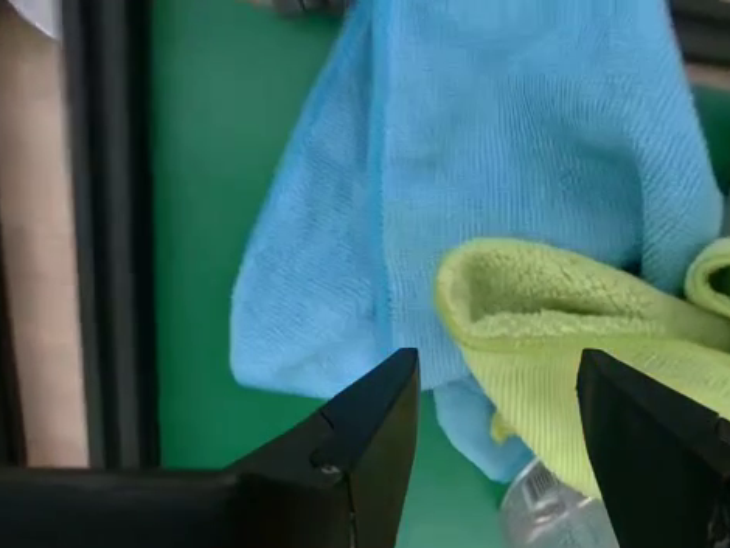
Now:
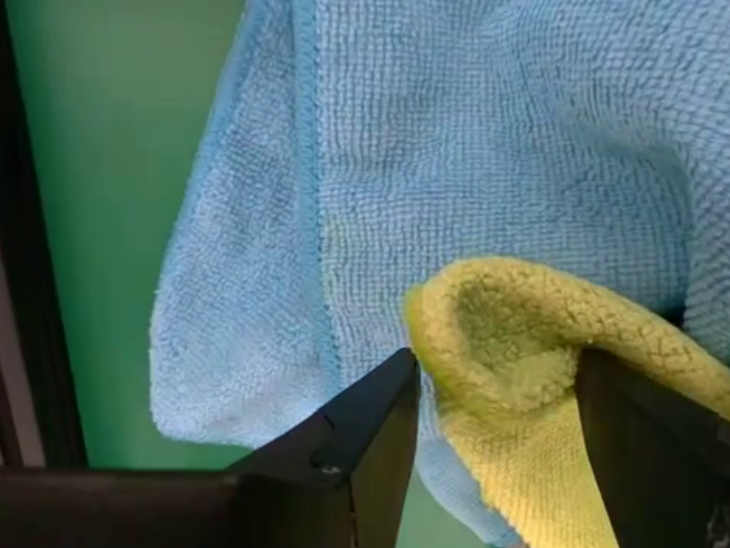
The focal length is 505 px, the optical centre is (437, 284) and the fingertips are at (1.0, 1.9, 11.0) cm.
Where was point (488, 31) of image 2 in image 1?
[502, 73]
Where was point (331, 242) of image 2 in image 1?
[390, 219]
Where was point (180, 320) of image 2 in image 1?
[259, 288]
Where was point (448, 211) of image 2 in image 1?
[476, 196]
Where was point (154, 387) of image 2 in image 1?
[234, 342]
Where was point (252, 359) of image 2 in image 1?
[318, 315]
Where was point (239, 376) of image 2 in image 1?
[307, 329]
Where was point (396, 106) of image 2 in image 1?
[438, 123]
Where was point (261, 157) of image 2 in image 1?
[331, 163]
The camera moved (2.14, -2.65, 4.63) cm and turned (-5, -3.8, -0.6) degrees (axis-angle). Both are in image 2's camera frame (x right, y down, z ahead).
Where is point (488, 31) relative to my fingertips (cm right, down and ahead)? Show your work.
Same point in image 1: (502, 73)
Lens distortion: small
Corrected for the turn = (502, 73) rotated by (5, 3.8, 0.6) degrees = (542, 17)
Shift in x = 542 − 488 = 54 px
Pixels from centre = 542 − 437 = 105 px
Depth = (focal length × move right − pixels from centre × move ahead) / shift = (505 × 2.14 − 105 × 4.63) / 54 = (1080.7 − 486.15) / 54 = 594.55 / 54 = 11.0 cm
Right of the camera = (x − centre x) × depth / focal length = (488 − 437) × 11.0 / 505 = 1.1 cm
Down from the camera = (y − centre y) × depth / focal length = (31 − 284) × 11.0 / 505 = -5.5 cm
From the fingertips = (right, down, depth) − fingertips = (1.1, -5.5, 11.0) − (1.0, 1.9, 11.0) = (0.1, -7.4, 0.0) cm
If I closed now, would that point be between the fingertips? no
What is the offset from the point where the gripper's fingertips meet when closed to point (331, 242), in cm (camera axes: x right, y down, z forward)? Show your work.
Same point in image 1: (390, 219)
Lens distortion: small
Corrected for the turn = (390, 219) rotated by (5, 3.8, 0.6) degrees = (424, 174)
Shift in x = 424 − 331 = 93 px
Pixels from centre = 424 − 437 = -13 px
Depth = (focal length × move right − pixels from centre × move ahead) / shift = (505 × 2.14 − (-13) × 4.63) / 93 = (1080.7 − (-60.19)) / 93 = 1140.89 / 93 = 12.3 cm
Right of the camera = (x − centre x) × depth / focal length = (331 − 437) × 12.3 / 505 = -2.6 cm
Down from the camera = (y − centre y) × depth / focal length = (242 − 284) × 12.3 / 505 = -1.0 cm
From the fingertips = (right, down, depth) − fingertips = (-2.6, -1.0, 12.3) − (1.0, 1.9, 11.0) = (-3.6, -2.9, 1.3) cm
If I closed now, would that point be between the fingertips? no
